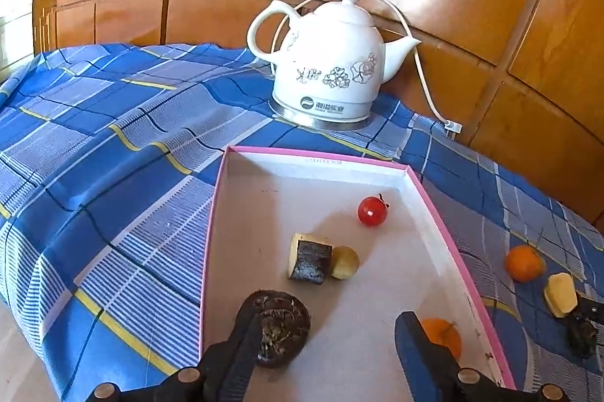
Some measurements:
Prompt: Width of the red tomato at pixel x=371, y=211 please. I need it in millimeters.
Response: 26 mm

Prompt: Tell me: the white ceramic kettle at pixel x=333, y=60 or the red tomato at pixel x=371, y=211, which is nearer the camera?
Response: the red tomato

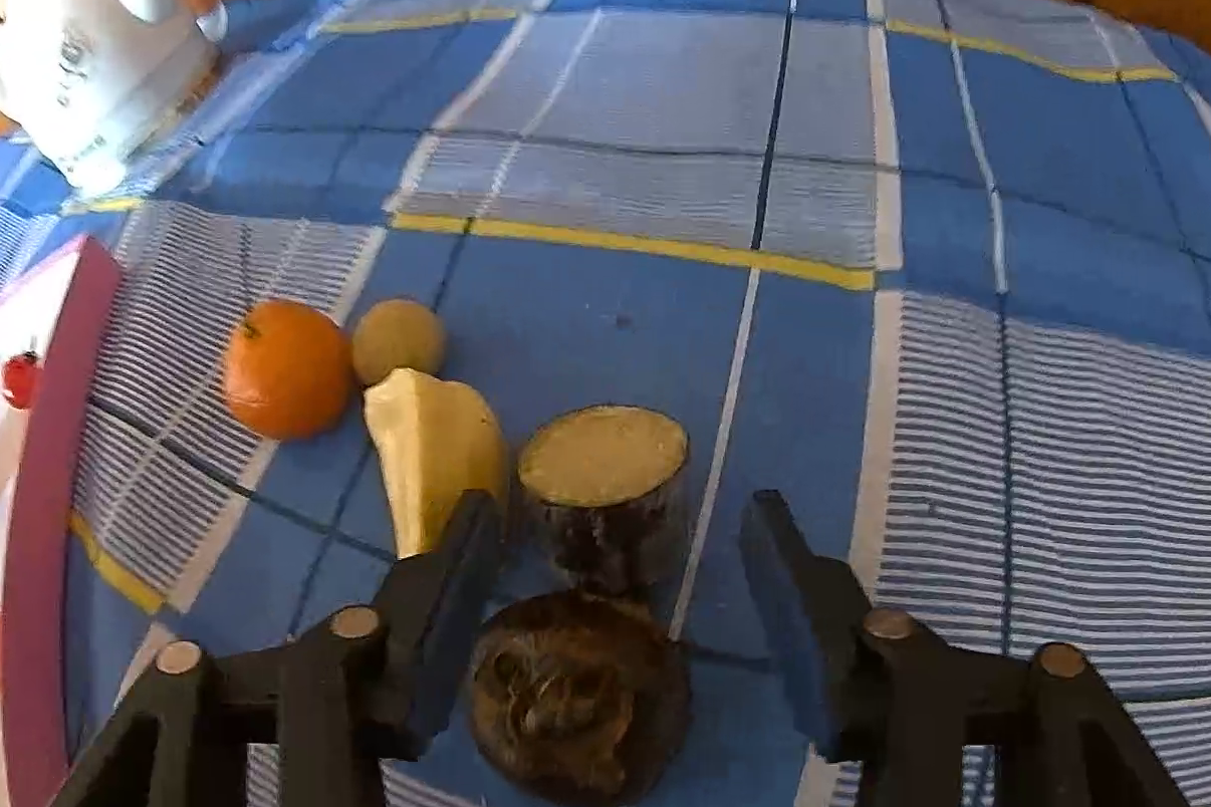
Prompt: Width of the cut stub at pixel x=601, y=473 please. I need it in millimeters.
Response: 32 mm

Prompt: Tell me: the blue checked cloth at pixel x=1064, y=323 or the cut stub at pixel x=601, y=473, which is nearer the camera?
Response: the cut stub

